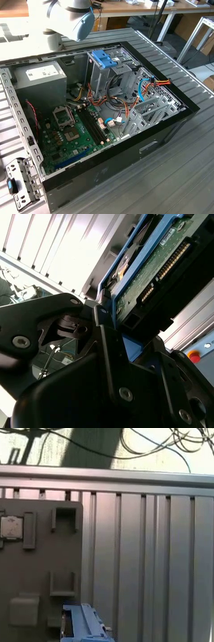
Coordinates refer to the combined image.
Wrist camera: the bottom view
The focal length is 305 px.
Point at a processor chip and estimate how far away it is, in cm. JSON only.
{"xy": [9, 526], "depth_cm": 44.8}
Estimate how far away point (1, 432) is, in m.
1.321
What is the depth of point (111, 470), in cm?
48.0
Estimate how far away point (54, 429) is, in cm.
133.5
